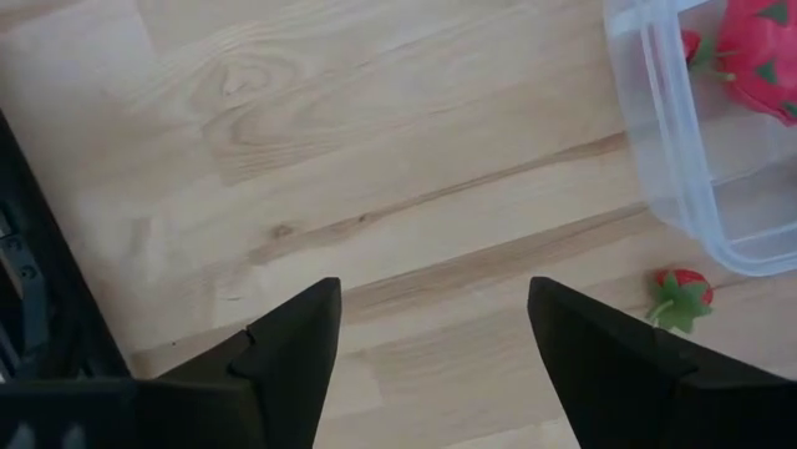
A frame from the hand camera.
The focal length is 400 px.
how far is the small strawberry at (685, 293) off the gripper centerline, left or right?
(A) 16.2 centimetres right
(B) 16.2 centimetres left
A
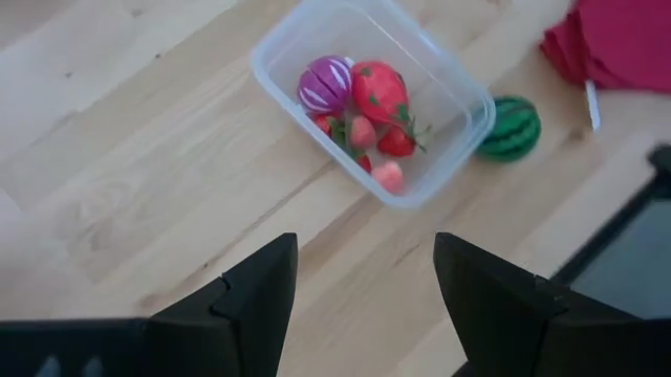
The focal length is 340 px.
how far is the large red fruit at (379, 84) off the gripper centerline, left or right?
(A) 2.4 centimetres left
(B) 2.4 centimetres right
B
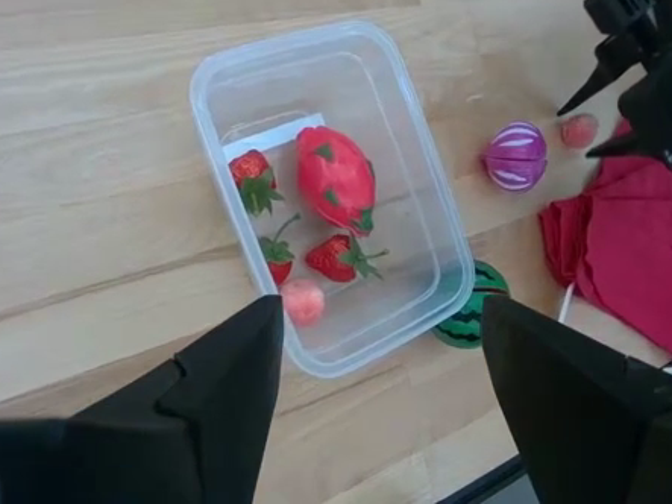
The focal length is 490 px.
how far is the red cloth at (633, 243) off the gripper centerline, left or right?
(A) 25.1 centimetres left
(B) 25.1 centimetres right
B
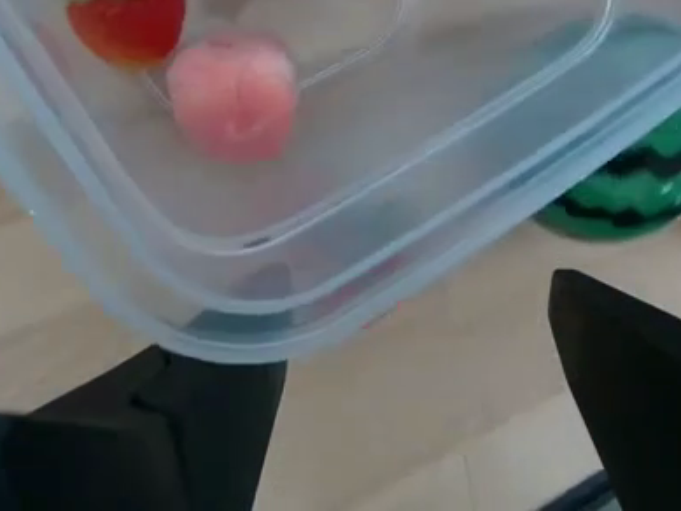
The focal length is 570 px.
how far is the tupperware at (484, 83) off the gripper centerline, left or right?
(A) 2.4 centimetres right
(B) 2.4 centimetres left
A
